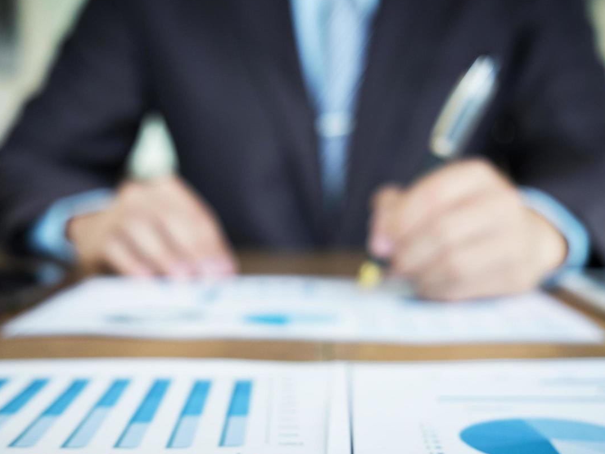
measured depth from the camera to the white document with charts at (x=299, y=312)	41.6 cm
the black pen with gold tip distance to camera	45.8 cm
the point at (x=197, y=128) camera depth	68.6 cm
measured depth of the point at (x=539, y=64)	65.0 cm
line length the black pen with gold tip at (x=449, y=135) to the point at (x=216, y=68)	26.6 cm
